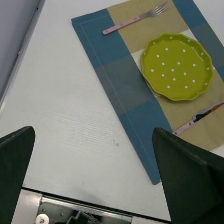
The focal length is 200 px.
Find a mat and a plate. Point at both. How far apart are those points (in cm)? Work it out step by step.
Mat: pixel (116, 79), depth ≈ 51.2 cm
Plate: pixel (176, 66), depth ≈ 52.7 cm
Difference across the image ≈ 16.6 cm
Depth difference = 52.7 − 51.2 = 1.5 cm
Straight-line distance = √(difference across the image² + depth difference²) = √(16.6² + 1.5²) = 16.7 cm
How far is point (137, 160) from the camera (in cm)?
46.6
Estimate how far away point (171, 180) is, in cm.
10.9
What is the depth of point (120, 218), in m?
0.432
